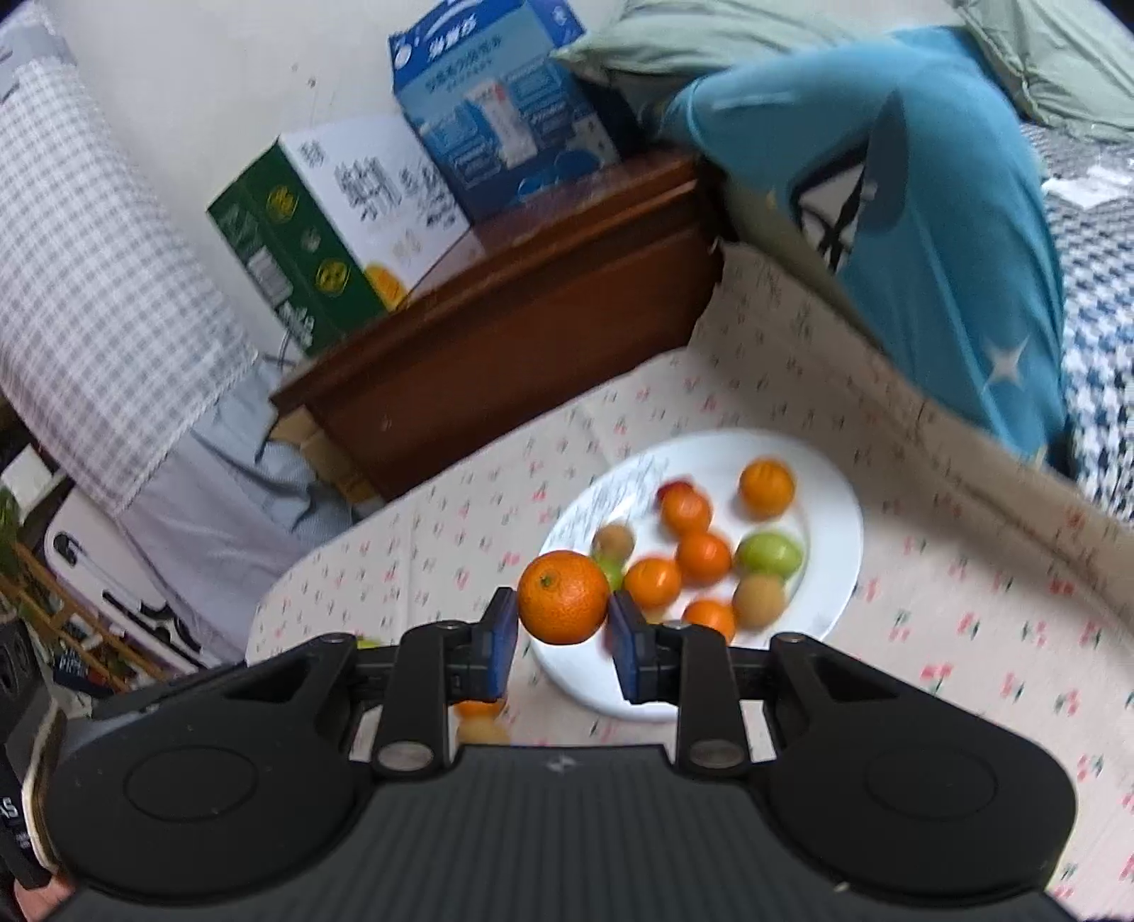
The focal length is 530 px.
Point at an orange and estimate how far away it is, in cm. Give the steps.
Pixel: (565, 590)
Endpoints: (563, 550), (563, 645)
Apparent size = 645 - 550 = 95 px
Physical size ~ 2.7 cm
Depth = focal length * physical size / apparent size = 530 * 2.7 / 95 = 15.1 cm
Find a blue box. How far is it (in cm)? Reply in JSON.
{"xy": [497, 113], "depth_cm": 52.6}
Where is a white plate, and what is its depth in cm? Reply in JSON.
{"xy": [824, 516], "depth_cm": 26.4}
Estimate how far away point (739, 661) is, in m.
0.090
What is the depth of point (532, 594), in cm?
14.6
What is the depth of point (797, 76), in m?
0.181
